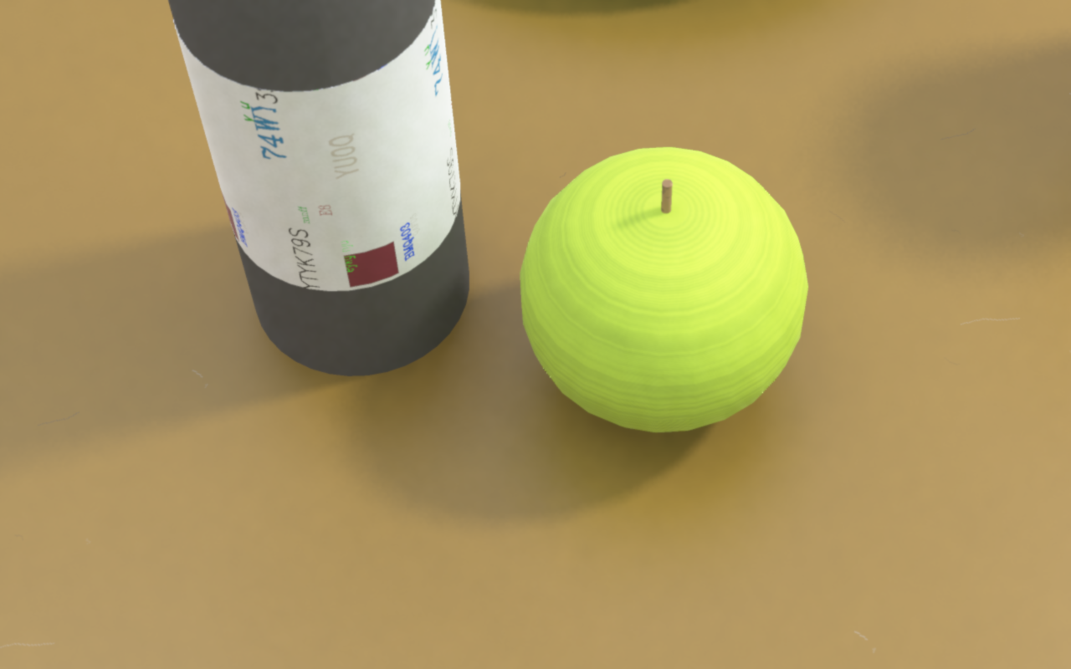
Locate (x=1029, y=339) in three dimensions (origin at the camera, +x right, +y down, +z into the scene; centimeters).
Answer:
(13.2, 0.1, 49.4)

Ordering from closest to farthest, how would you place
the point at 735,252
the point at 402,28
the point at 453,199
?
the point at 402,28 < the point at 735,252 < the point at 453,199

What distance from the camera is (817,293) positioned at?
0.505 m

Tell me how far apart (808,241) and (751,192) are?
70mm

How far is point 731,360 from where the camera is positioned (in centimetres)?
43.8

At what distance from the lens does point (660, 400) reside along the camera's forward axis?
1.451ft

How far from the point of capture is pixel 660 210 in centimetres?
43.8

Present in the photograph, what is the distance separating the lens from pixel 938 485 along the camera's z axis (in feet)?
1.543

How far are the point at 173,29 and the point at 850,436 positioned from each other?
0.244 meters

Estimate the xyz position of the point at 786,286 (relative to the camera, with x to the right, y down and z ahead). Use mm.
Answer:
(61, -12, 444)

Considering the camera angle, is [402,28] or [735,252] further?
[735,252]

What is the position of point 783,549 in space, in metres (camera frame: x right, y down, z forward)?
(0.062, 0.054, 0.462)

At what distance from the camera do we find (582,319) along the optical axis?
1.437 ft

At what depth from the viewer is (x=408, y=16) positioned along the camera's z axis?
0.398 m

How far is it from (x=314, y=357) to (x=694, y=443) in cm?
10.3

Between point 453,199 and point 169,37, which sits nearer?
point 453,199

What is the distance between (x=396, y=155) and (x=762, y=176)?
0.140 metres

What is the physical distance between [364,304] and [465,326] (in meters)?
0.043

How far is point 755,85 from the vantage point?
21.52 inches

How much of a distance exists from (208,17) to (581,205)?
0.106m

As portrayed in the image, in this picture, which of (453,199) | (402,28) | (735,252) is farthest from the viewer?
(453,199)

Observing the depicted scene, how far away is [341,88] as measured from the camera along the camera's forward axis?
0.400 m

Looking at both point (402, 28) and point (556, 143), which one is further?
point (556, 143)
